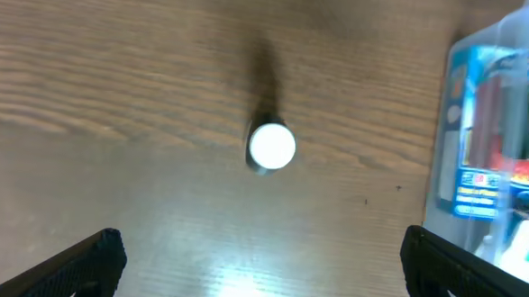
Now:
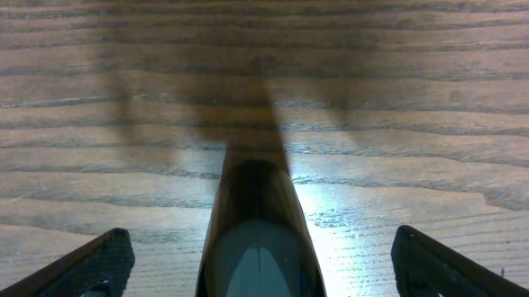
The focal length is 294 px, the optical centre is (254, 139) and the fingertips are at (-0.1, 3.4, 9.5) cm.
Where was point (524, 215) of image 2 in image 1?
[376, 171]
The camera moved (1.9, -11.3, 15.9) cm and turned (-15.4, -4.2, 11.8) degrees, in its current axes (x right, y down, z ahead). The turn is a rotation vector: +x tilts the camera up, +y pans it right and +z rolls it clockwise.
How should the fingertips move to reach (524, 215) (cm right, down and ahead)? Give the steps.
Same point in image 1: (376, 171)
Lens distortion: small
With the camera's turn undone = (376, 171) rotated by (15.4, 4.2, -11.8) degrees = (401, 62)
Shift in y = 62 - 215 = -153 px
Pixels from centre = 62 - 139 = -77 px
Depth = (focal length * move down - pixels from centre * move ahead) / shift = (294 * (-11.3) - (-77) * 15.9) / (-153) = (-3322.2 - (-1224.3)) / (-153) = -2097.9 / (-153) = 13.7 cm
Right of the camera: about 12.8 cm
Down from the camera: about 3.6 cm
From the fingertips = (right, down, depth) - fingertips = (12.8, 3.6, 13.7) - (-0.1, 3.4, 9.5) = (12.9, 0.2, 4.2) cm
Between the fingers? no
